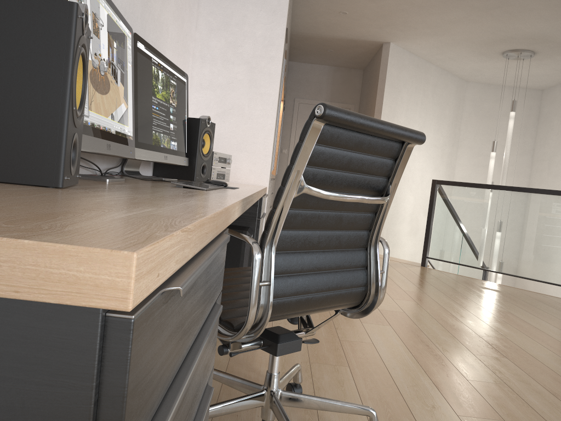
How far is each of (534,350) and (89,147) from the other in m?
2.66

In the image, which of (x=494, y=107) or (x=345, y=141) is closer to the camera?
(x=345, y=141)

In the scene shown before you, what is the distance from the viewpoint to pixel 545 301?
431 cm

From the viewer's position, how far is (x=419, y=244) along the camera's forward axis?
737 centimetres

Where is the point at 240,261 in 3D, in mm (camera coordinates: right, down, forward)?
(-205, 262, 2507)

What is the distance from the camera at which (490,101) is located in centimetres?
782

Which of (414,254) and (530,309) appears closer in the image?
(530,309)

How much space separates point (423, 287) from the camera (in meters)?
4.31

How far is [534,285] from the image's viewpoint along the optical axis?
7.38m

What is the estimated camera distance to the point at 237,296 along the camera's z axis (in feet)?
4.74

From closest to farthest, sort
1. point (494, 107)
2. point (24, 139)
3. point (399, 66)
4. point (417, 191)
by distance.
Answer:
point (24, 139) → point (399, 66) → point (417, 191) → point (494, 107)

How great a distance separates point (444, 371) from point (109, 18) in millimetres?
2026

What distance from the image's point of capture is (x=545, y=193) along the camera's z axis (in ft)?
15.4

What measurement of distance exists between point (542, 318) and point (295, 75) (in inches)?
213

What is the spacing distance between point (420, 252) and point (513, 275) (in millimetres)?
2546

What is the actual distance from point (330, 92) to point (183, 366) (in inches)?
299

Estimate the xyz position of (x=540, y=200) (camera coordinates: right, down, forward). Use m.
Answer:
(2.53, -0.09, 4.73)

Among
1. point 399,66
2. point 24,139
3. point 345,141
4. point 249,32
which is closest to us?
point 24,139

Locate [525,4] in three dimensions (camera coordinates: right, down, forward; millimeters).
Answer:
(2309, -1938, 4576)

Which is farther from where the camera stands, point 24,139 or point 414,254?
point 414,254

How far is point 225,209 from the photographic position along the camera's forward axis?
0.86 meters

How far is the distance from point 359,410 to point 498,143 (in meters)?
7.37

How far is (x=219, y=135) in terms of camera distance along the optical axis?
131 inches
